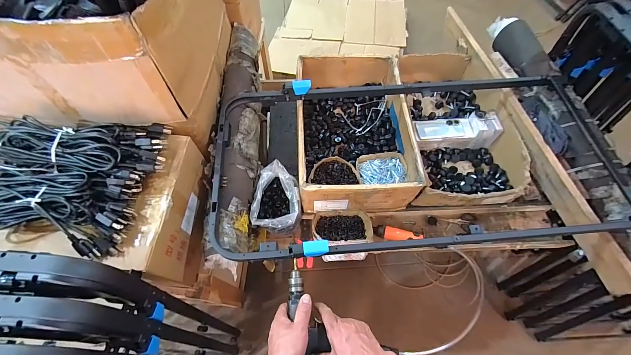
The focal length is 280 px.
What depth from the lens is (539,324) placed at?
124.2 cm

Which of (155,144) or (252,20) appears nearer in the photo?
(155,144)

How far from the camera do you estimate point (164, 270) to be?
2.052 feet

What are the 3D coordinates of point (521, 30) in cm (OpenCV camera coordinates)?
(79.0, -56.3, 105.9)

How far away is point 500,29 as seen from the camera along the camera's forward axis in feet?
3.65

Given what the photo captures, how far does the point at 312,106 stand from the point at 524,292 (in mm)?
1295

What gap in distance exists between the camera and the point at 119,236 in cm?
57.0

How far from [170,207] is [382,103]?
77.3 centimetres

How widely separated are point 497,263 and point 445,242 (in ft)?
3.58

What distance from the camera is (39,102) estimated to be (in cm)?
64.5

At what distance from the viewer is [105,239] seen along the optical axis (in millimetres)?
569

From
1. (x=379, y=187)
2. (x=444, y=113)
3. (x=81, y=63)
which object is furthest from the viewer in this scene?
(x=444, y=113)

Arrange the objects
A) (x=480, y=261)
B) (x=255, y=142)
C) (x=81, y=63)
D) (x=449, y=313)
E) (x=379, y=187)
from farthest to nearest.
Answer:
(x=480, y=261) → (x=449, y=313) → (x=255, y=142) → (x=379, y=187) → (x=81, y=63)

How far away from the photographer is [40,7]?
0.54 metres

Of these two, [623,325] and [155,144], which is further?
[623,325]

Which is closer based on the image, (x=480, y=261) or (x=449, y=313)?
(x=449, y=313)

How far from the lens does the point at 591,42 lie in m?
1.01

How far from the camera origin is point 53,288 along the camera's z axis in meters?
0.44

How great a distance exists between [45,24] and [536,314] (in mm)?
1875

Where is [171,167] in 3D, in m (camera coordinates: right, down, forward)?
(-0.347, -0.025, 0.667)

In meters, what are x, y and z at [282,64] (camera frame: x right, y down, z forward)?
(-0.250, -0.860, 2.090)

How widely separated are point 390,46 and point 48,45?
2.09m

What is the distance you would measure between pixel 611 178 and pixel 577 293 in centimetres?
65.0
